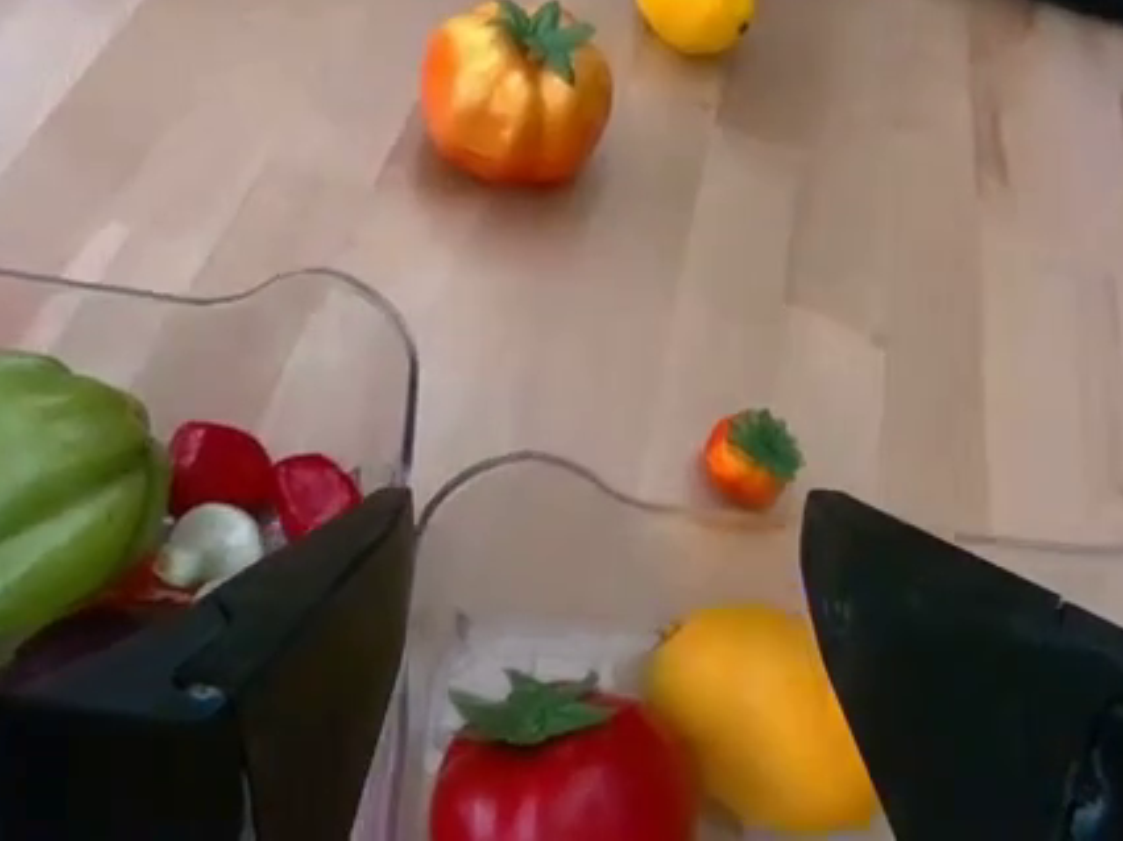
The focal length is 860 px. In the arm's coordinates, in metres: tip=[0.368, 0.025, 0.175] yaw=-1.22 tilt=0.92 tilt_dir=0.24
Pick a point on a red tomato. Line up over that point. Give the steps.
Red tomato: pixel (539, 776)
Where the gripper would land: (511, 710)
Error right in the picture: about 0.006 m
Error up in the picture: about -0.015 m
Picture right, in the arm's axes = (cos(yaw), sin(yaw)) = (cos(-1.22), sin(-1.22)) = (0.344, -0.939)
Picture up, in the arm's axes = (-sin(yaw), cos(yaw)) = (0.939, 0.344)
Move = error right * picture right + error up * picture up = 0.006 * (0.344, -0.939) + (-0.015) * (0.939, 0.344) = (-0.012, -0.011) m
Target = tip + move = (0.368, 0.025) + (-0.012, -0.011) = (0.356, 0.014) m
Length of the move = sqrt((-0.012)^2 + (-0.011)^2) = 0.016 m
Lined up to begin with (within 0.02 m)? 0.016 < 0.02, so yes
